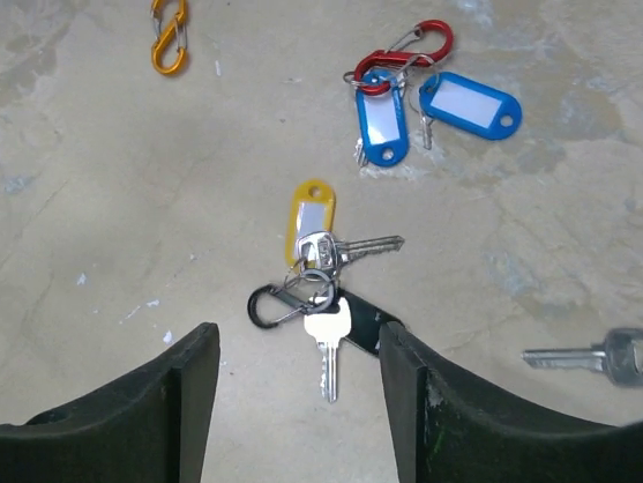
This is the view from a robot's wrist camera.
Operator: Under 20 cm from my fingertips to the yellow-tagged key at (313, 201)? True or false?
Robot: True
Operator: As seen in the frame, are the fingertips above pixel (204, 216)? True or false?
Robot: False
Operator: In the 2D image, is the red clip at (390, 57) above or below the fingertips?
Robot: Above
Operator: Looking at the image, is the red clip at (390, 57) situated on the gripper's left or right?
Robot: Right
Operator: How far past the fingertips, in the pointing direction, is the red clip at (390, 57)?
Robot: About 14.5 cm
